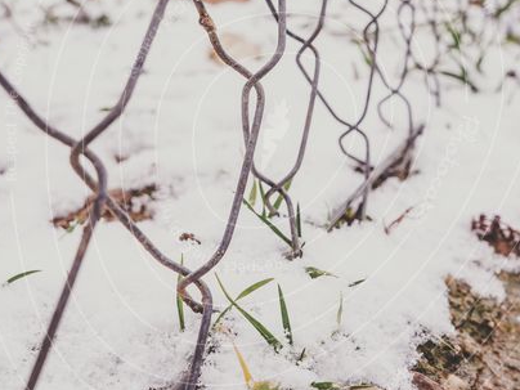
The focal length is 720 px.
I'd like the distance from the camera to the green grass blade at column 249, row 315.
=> Estimated at 374 mm.
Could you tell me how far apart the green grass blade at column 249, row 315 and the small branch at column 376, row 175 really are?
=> approx 174 mm
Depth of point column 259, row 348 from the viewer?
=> 373 mm, roughly.
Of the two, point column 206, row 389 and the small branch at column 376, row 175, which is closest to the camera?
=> Pretty sure it's point column 206, row 389.
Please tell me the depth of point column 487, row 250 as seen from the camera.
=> The camera is 491 mm from point column 487, row 250.
